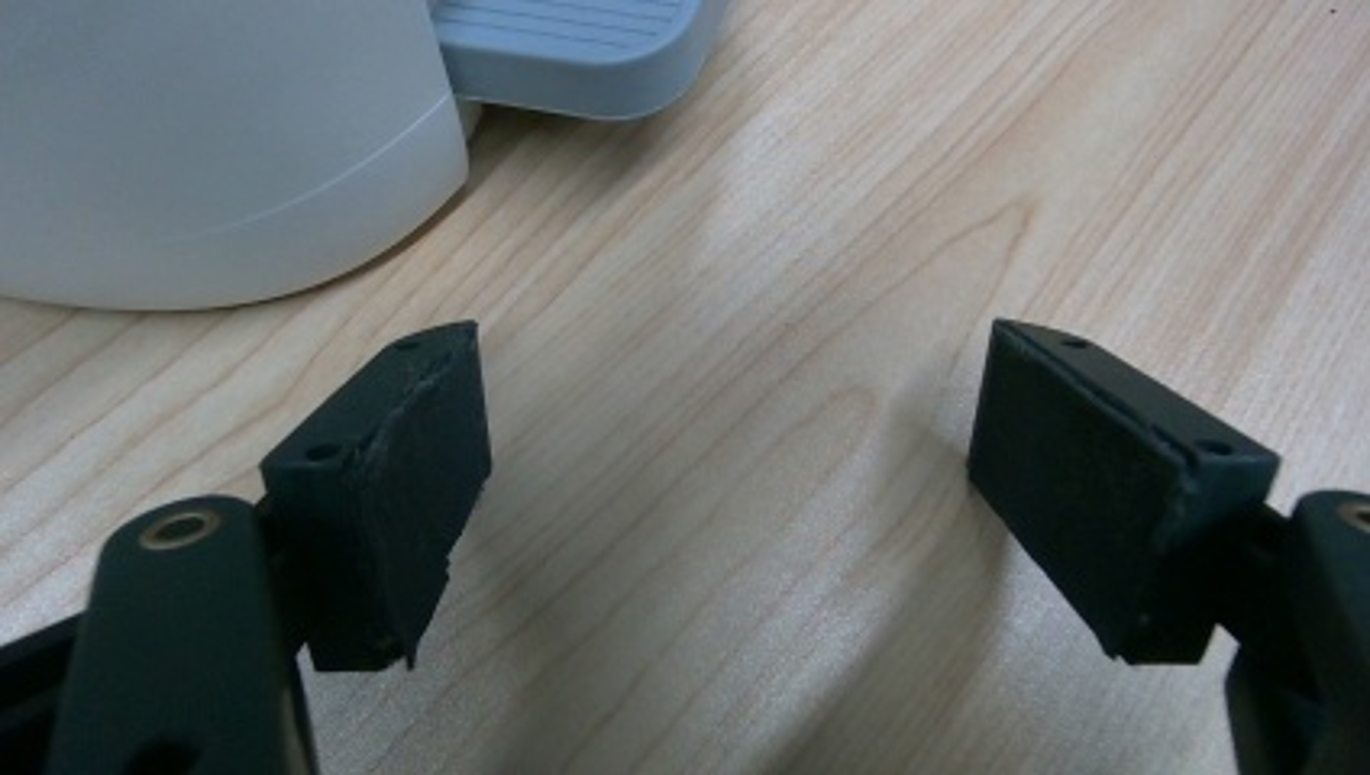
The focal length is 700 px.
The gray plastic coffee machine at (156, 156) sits 8.6 centimetres from the camera.
